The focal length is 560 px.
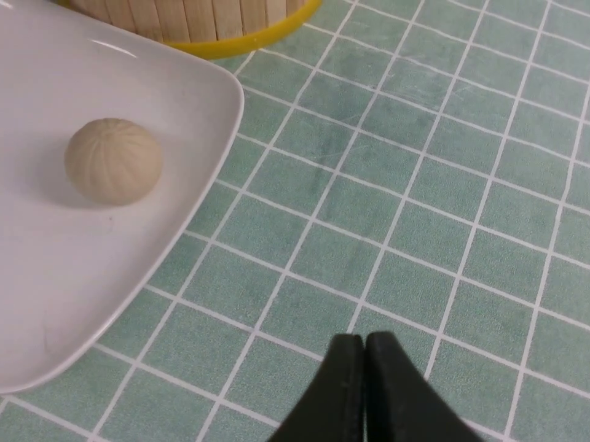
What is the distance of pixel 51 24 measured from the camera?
1.370 feet

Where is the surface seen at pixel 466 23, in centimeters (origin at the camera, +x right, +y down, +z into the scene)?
(14.1, -16.4, 45.5)

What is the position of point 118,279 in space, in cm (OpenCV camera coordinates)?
(-10.0, 3.3, 32.6)

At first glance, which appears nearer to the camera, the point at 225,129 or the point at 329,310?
the point at 329,310

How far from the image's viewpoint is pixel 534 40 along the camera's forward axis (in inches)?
17.54

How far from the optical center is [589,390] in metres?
0.297

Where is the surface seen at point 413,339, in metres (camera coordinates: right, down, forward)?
(0.068, 0.068, 0.313)

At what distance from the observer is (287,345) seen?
12.27 inches

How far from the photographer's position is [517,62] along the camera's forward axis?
1.415 ft

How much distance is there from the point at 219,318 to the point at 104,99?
0.180 m

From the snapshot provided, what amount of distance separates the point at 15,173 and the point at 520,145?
0.335 m

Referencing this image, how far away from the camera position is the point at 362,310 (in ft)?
1.058

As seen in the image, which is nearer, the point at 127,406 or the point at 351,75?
the point at 127,406

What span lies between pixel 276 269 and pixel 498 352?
13.7 cm

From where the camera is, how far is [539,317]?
0.320 m

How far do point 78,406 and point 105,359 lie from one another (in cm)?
2.6

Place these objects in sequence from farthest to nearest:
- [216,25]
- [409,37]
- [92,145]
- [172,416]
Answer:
1. [409,37]
2. [216,25]
3. [92,145]
4. [172,416]

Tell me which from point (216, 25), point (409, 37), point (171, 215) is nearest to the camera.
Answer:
point (171, 215)

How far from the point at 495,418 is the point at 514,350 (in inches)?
1.64

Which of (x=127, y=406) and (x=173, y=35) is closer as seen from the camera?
(x=127, y=406)

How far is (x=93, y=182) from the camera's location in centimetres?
32.6

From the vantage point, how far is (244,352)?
1.016 ft

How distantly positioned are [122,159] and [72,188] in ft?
0.186
